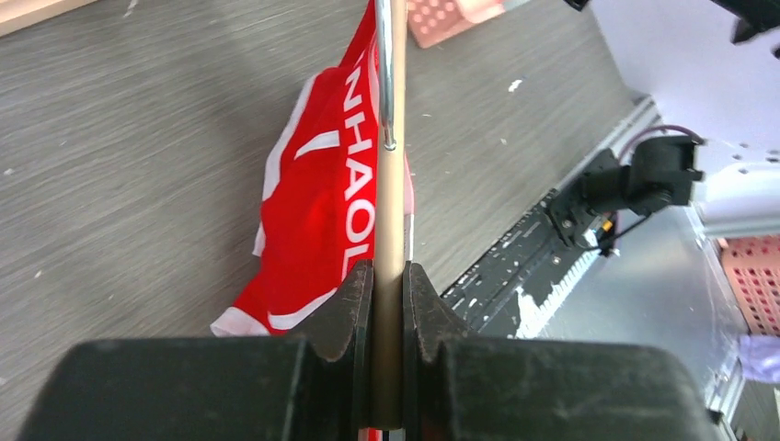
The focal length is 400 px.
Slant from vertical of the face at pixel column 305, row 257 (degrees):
27
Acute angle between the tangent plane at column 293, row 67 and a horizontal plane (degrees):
0
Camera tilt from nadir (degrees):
32
